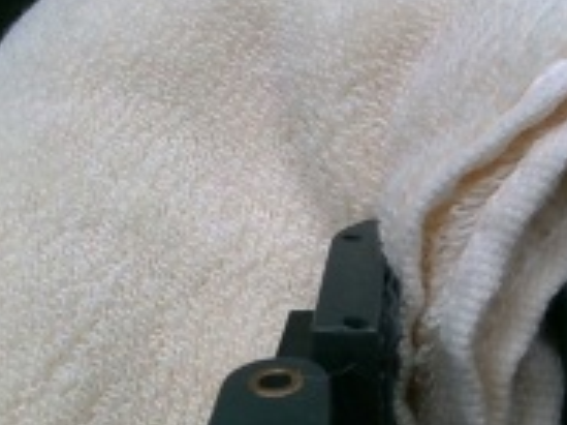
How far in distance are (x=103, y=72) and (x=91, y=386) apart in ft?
0.23

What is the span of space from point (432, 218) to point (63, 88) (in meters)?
0.10

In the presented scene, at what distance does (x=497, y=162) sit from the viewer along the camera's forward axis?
8.0cm

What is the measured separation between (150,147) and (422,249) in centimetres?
7.5

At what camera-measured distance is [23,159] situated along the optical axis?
14.6 cm

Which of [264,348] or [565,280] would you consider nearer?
[565,280]

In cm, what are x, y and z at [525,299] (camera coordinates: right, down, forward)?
(2.9, 1.1, 7.8)

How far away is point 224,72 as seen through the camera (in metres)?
0.14

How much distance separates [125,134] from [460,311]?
9.1cm

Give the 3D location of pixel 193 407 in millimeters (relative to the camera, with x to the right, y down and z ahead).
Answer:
(-13, 29, 104)

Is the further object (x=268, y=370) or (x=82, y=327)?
(x=82, y=327)

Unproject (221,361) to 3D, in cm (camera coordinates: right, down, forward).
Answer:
(-0.9, 2.3, 10.8)

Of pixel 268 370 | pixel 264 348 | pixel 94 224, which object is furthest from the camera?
pixel 94 224

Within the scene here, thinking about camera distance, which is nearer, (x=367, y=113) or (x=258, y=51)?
(x=367, y=113)

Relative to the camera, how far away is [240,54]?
0.14m

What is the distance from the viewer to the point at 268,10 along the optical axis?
0.447 ft

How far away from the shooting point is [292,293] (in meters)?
0.11

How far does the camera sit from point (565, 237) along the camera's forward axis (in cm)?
7.8

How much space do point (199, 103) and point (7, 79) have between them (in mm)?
55

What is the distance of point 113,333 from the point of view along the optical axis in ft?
0.38

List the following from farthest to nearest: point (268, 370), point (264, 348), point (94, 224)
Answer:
point (94, 224) → point (264, 348) → point (268, 370)

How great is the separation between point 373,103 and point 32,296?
2.59 inches

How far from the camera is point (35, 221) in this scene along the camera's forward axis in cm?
13.5
